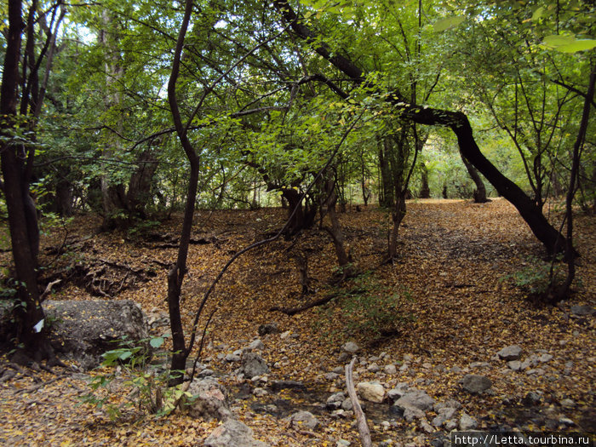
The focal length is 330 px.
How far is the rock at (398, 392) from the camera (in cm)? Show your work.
Edges: (387, 399), (408, 383)
Actual size ≈ 28.7 cm
Size in pixels = sqrt((408 - 387)^2 + (399 - 383)^2) = 26 px
Depth = focal length * actual size / size in pixels = 330 * 28.7 / 26 = 364.3 cm
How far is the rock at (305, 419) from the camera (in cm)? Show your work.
Edges: (288, 420), (319, 421)
Actual size ≈ 29.5 cm
Size in pixels = sqrt((319 - 288)^2 + (421 - 420)^2) = 31 px
Depth = focal length * actual size / size in pixels = 330 * 29.5 / 31 = 314.0 cm
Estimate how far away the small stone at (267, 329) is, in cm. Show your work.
Edges: (257, 331), (278, 327)
Actual size ≈ 38.6 cm
Size in pixels = sqrt((278 - 257)^2 + (331 - 327)^2) = 21 px
Depth = focal length * actual size / size in pixels = 330 * 38.6 / 21 = 606.6 cm
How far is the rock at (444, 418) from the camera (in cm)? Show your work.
Edges: (433, 425), (455, 407)
Actual size ≈ 27.4 cm
Size in pixels = sqrt((455 - 433)^2 + (425 - 407)^2) = 28 px
Depth = focal length * actual size / size in pixels = 330 * 27.4 / 28 = 322.9 cm
